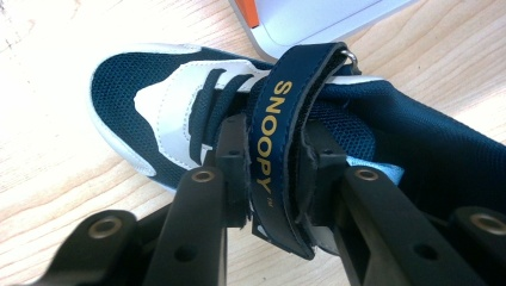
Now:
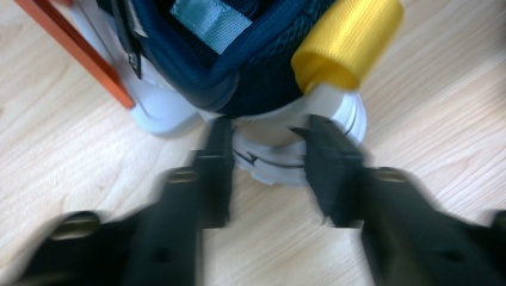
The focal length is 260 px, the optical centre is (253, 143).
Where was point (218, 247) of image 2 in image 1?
hidden
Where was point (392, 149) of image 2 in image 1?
[487, 112]
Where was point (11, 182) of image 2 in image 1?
hidden
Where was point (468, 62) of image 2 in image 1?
out of view
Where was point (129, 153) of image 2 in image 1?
hidden
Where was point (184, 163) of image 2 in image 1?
hidden
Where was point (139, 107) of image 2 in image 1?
[262, 28]
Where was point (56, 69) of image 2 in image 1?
out of view
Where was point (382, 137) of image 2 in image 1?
[482, 100]
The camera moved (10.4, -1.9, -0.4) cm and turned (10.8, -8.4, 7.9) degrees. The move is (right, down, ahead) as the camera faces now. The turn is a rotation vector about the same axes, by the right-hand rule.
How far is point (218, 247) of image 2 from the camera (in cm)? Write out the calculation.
Match in image 1: hidden, so can't triangulate
Estimated depth: about 16.9 cm
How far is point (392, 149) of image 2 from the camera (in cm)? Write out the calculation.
Match in image 1: (487, 112)
Lens distortion: small
With the camera's turn undone = (487, 112) rotated by (-10.8, 8.4, -7.9) degrees = (557, 121)
Parallax in x = 557 - 392 = 165 px
Pixels from centre = 557 - 253 = 304 px
Depth = (focal length * move right - pixels from centre * move ahead) / parallax = (260 * 10.4 - 304 * (-0.4)) / 165 = (2704 - (-121.6)) / 165 = 2825.6 / 165 = 17.1 cm
